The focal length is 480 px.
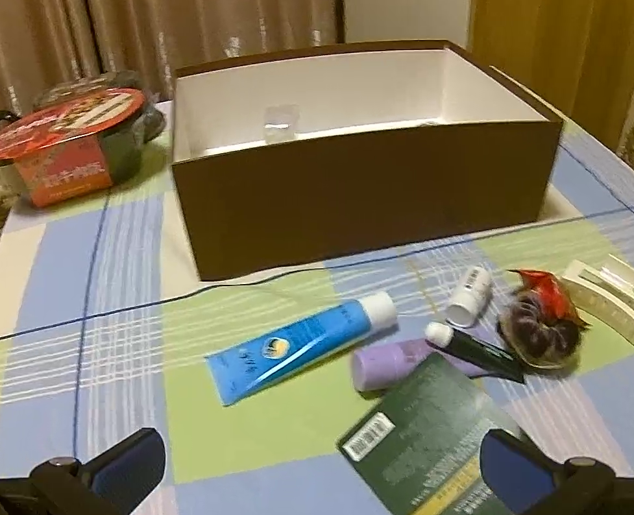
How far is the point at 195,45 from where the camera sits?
1.480 meters

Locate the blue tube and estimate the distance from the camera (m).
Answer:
(298, 343), 0.332 m

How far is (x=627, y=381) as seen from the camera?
0.303 m

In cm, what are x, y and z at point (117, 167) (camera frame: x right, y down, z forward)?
(-22.7, -10.8, 51.4)

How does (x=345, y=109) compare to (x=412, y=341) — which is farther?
(x=345, y=109)

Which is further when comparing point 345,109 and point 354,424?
point 345,109

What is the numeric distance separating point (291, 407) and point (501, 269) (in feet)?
0.723

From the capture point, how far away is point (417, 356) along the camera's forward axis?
307 mm

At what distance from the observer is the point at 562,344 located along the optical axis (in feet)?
0.982

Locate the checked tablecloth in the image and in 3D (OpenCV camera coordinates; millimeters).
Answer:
[126,265], at (-178, 4, 430)

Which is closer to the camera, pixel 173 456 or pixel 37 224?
pixel 173 456

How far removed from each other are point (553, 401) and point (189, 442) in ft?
0.825

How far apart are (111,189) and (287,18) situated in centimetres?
117.9

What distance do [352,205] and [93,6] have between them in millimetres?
1357

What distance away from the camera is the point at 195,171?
33.8cm

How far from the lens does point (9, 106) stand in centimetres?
133.5

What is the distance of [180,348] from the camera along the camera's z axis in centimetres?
35.3

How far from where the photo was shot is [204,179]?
1.130ft

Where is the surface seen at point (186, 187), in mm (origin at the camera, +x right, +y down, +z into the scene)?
(-95, -53, 345)
